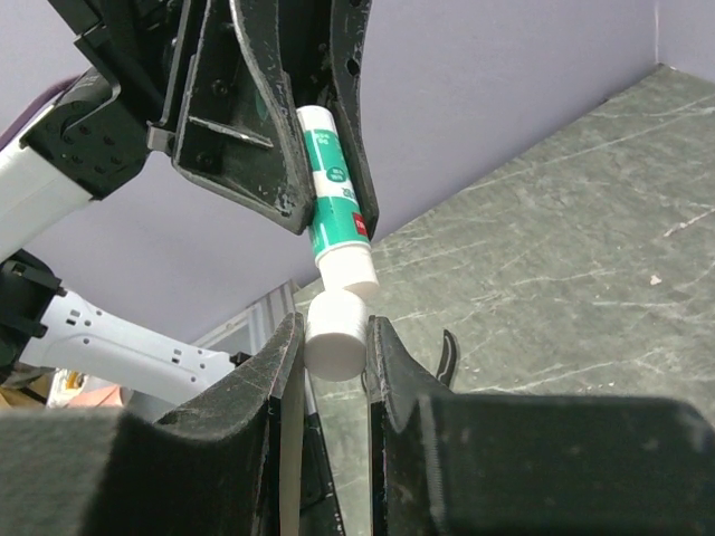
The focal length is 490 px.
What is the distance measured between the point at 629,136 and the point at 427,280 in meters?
0.357

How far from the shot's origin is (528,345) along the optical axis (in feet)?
1.842

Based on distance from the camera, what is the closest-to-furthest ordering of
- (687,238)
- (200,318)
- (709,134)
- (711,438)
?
(711,438)
(687,238)
(709,134)
(200,318)

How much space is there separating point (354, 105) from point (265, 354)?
12.6cm

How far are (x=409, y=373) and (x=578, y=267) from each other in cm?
56.6

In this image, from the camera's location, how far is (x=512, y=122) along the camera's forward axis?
0.770 meters

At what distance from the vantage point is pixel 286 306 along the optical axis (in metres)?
0.824

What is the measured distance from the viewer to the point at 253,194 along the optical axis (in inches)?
7.63

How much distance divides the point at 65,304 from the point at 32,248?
33.2 centimetres

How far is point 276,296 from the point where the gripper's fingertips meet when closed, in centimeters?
71.8

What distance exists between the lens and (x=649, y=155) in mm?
651

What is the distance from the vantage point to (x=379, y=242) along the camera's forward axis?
32.11 inches

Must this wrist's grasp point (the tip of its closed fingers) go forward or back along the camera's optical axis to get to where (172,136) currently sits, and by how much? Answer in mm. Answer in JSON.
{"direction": "forward", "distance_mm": 60}

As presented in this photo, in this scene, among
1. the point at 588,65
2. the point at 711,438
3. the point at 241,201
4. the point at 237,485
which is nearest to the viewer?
the point at 711,438

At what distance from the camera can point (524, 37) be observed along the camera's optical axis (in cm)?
69.7

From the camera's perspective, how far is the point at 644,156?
65.5 cm

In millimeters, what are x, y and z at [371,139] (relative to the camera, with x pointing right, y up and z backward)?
(21, 196, -734)

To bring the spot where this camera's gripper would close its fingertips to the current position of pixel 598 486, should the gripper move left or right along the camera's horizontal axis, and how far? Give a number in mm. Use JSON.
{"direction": "right", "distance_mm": 19}

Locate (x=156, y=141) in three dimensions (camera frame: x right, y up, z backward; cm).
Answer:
(-8.7, 5.5, -20.9)

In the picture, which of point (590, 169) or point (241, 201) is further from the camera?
point (590, 169)

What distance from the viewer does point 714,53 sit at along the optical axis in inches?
26.04

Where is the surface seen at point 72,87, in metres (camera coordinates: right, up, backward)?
(-0.179, 0.113, -0.302)

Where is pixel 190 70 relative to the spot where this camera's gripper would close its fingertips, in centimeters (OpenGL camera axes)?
(-6.5, 10.0, -5.1)

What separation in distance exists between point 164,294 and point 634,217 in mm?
716

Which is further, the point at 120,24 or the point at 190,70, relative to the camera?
the point at 120,24

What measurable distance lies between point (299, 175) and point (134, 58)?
168 mm
